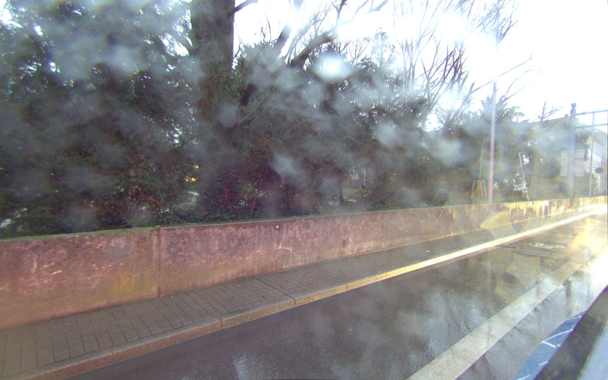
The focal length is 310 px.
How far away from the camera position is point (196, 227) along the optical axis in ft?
20.8

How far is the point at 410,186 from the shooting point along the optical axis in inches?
390

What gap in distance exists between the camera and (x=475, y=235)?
9108mm

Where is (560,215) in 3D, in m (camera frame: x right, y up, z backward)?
(13.12, -1.40, -15.80)

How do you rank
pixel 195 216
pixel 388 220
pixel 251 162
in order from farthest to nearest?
pixel 195 216, pixel 388 220, pixel 251 162

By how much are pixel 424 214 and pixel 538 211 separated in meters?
10.6

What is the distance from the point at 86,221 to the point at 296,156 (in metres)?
3.89

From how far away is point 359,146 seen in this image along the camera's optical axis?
8.93 meters

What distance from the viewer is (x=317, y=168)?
7.24 metres

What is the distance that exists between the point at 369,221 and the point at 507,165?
16623mm

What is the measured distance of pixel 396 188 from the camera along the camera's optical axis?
9.51m

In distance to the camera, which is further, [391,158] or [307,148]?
[391,158]

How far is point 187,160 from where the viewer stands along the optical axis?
611 cm

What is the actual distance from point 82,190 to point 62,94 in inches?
58.2

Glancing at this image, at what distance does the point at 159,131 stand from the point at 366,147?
5095mm

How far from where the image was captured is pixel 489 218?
35.4 feet

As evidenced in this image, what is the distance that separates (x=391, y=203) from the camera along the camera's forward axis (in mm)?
9219

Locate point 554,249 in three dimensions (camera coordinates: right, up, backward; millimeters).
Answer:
(6342, -1513, -7824)

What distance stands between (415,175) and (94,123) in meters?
8.64

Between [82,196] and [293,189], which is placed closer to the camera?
[82,196]

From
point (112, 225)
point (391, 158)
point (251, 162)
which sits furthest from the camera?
point (391, 158)

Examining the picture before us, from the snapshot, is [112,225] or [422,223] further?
[422,223]

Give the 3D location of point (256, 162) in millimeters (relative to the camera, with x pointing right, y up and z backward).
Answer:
(-900, 478, -6445)
